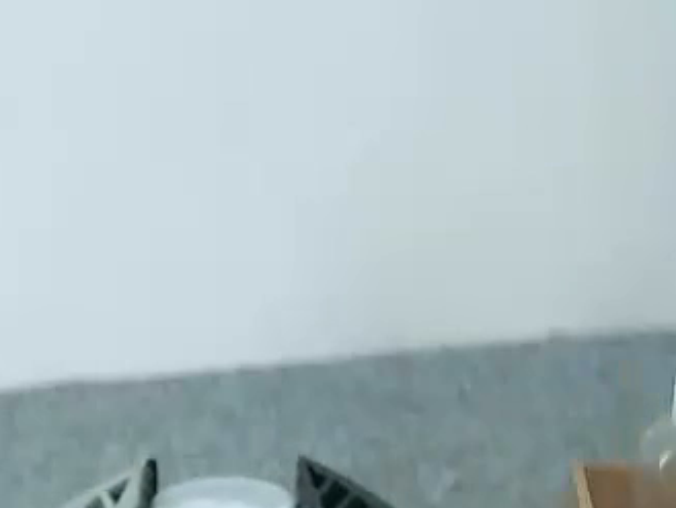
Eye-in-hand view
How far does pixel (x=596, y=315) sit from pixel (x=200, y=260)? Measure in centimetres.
26.1 centimeters
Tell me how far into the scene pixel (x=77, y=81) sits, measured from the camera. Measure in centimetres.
48.2 centimeters
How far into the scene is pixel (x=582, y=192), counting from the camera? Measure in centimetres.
56.7 centimeters
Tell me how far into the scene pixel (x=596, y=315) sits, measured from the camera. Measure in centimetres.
61.6 centimeters
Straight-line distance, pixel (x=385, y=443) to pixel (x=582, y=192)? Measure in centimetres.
19.2 centimeters
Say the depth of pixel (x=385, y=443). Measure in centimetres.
51.2 centimeters
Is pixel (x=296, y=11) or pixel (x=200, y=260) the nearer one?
Pixel (x=296, y=11)
